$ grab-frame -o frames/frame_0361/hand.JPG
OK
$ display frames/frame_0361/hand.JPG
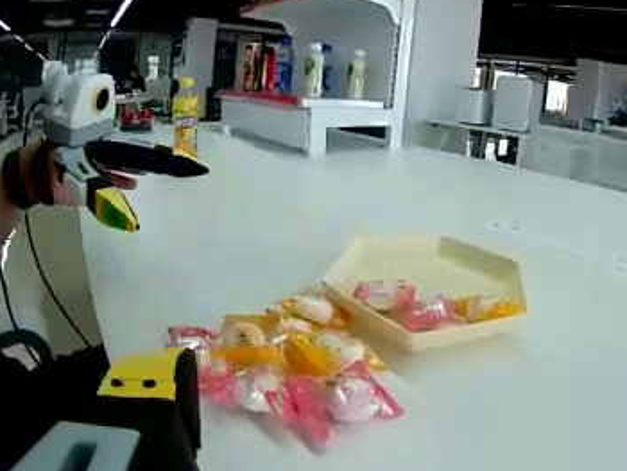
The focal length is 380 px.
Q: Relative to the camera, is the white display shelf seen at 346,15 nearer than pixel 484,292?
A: No
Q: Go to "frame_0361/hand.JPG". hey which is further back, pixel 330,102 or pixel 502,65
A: Pixel 502,65
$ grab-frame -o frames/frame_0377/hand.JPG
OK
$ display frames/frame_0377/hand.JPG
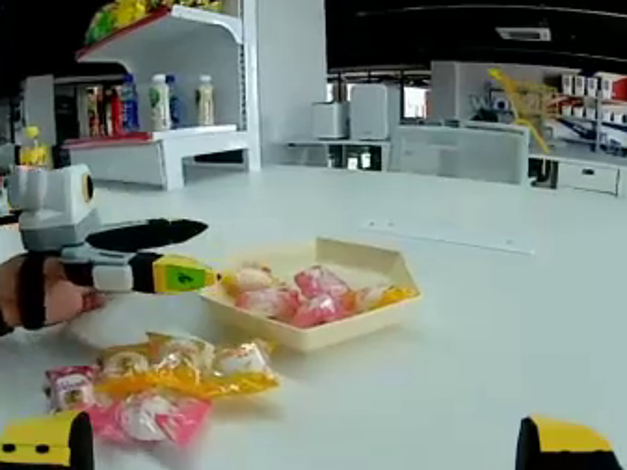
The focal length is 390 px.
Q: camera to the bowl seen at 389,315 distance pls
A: Approx. 0.319 meters
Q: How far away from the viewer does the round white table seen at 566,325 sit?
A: Approx. 0.315 meters
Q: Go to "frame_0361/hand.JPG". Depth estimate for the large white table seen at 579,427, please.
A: Approx. 0.199 meters
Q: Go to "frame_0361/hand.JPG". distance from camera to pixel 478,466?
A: Approx. 0.192 meters
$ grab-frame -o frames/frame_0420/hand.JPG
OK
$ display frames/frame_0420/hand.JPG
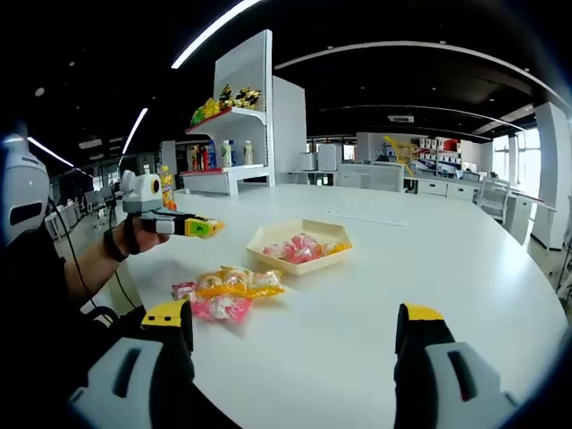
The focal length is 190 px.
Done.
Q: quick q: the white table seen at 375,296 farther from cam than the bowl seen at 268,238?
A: No
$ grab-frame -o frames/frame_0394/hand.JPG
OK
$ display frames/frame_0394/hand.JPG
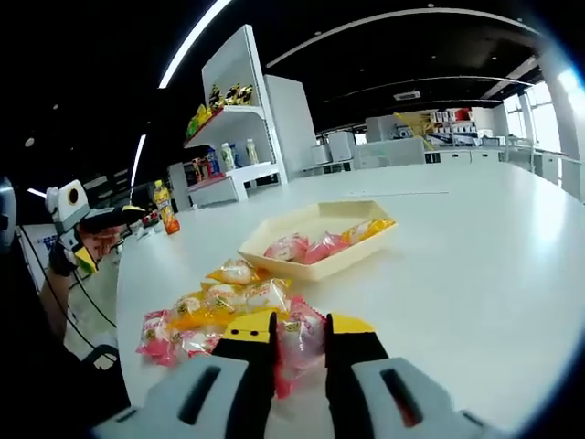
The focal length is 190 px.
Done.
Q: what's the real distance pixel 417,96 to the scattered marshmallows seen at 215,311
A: Approx. 6.780 meters
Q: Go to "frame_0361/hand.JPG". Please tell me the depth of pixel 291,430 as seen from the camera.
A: Approx. 0.235 meters
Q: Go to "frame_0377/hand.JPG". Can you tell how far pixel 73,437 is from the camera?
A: Approx. 0.079 meters
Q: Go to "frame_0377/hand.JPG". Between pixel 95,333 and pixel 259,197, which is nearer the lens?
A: Pixel 95,333
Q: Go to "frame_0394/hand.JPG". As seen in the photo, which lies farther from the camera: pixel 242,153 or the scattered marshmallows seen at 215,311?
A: Pixel 242,153
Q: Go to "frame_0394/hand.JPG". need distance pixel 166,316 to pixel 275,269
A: Approx. 0.134 meters
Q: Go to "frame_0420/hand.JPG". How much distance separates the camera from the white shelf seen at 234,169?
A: Approx. 1.040 meters
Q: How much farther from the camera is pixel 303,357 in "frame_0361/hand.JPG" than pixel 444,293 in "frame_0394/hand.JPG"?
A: 0.150 meters
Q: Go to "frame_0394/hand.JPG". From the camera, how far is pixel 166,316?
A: Approx. 0.146 meters
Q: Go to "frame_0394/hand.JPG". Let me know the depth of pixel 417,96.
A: Approx. 4.256 meters
